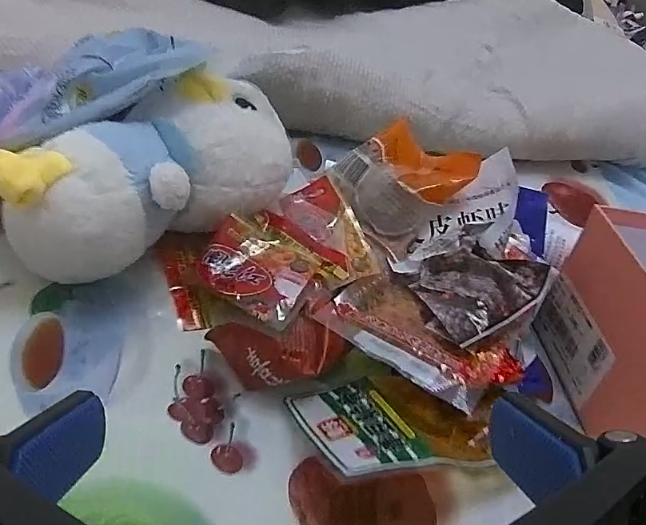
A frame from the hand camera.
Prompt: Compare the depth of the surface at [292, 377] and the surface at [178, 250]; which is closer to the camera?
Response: surface at [292, 377]

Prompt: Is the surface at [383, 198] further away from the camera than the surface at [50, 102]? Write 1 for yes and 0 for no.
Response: 1

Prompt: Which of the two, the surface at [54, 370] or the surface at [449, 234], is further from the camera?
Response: surface at [449, 234]

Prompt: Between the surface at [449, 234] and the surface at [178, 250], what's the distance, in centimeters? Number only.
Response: 19.2

